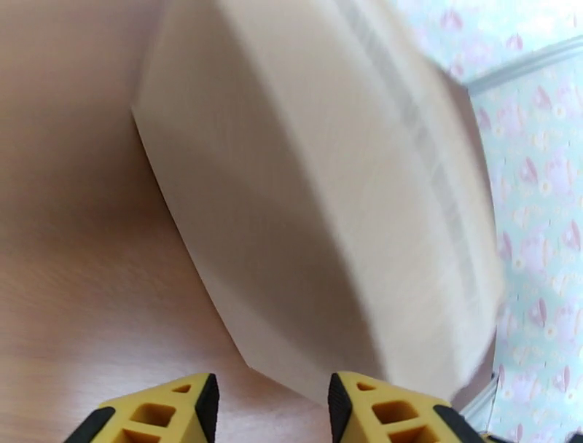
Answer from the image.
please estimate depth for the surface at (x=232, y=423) 8.8in
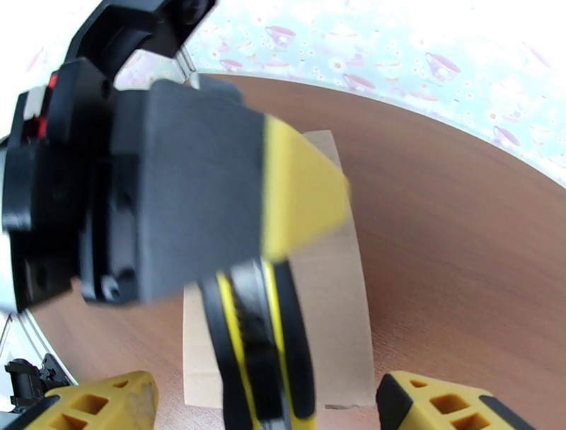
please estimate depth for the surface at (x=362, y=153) 17.4in
